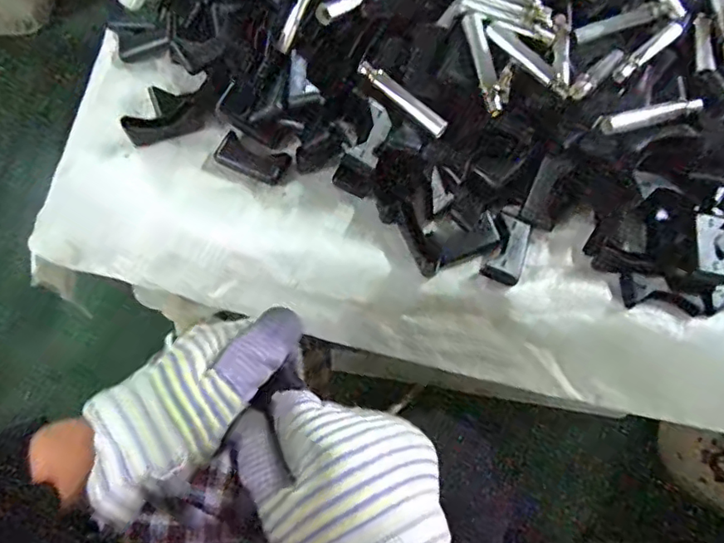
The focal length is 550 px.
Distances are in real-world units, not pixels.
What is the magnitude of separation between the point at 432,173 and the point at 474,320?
0.120 meters

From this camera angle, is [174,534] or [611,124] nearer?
[174,534]

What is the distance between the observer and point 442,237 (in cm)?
43.6

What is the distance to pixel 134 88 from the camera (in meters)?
0.478

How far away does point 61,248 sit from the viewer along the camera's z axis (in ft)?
1.485

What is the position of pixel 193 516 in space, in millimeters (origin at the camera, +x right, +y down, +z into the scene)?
(-106, 154, 349)

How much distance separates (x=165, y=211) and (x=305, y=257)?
12.1 cm

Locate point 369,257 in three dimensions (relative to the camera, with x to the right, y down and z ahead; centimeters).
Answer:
(0.6, -1.1, 43.3)

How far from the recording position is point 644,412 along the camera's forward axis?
435 mm

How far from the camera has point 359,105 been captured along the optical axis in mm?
439

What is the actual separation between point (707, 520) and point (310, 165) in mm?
676

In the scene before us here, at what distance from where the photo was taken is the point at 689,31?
0.466 metres

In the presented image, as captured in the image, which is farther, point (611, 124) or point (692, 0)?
point (692, 0)

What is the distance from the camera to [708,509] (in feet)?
2.297

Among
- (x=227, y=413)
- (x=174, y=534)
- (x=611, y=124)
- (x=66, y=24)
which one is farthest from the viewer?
(x=66, y=24)

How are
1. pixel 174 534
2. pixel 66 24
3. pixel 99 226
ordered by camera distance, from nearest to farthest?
pixel 174 534, pixel 99 226, pixel 66 24

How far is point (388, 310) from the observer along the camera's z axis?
0.429m

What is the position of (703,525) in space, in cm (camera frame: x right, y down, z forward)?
(43.7, 32.4, 70.1)

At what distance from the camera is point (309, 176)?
0.450 m

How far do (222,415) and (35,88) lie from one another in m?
1.002

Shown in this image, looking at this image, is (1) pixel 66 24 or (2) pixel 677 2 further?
(1) pixel 66 24

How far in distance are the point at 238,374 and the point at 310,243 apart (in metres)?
0.168

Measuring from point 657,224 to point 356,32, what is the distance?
0.280m
